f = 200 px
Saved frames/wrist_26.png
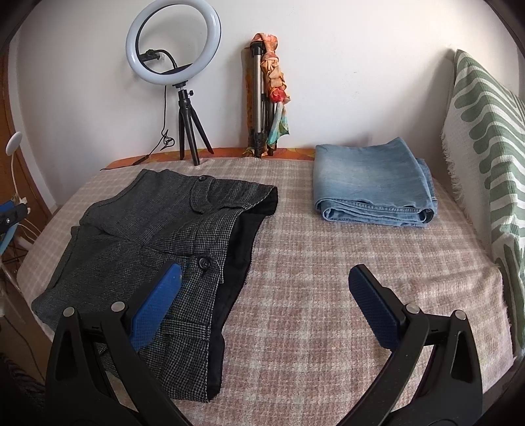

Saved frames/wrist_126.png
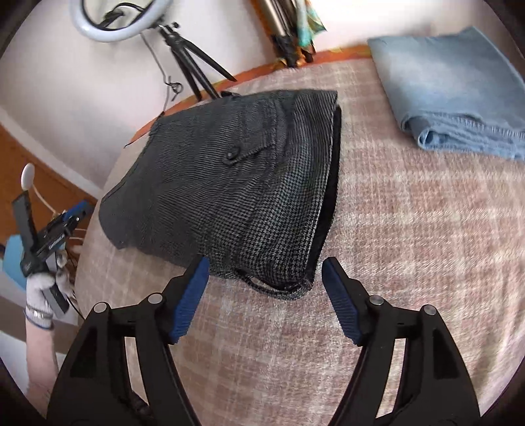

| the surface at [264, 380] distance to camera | 11.6 cm. |
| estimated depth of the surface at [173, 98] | 48.5 cm. |
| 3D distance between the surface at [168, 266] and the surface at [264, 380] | 15.9 cm. |
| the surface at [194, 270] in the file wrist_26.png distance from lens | 23.2 cm. |
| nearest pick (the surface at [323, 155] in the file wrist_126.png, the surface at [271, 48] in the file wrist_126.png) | The surface at [323, 155] in the file wrist_126.png. |
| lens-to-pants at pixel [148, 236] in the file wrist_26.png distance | 28.1 cm. |
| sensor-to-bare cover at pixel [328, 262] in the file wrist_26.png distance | 25.8 cm. |
